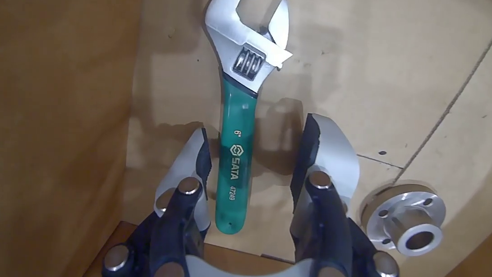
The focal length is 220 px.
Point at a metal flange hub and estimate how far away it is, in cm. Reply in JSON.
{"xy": [405, 218], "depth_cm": 13.8}
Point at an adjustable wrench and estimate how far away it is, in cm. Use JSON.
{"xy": [245, 101], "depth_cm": 11.6}
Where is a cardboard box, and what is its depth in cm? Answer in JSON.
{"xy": [57, 82], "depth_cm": 6.8}
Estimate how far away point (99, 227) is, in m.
0.128
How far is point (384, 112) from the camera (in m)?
0.124
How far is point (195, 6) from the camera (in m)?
0.104
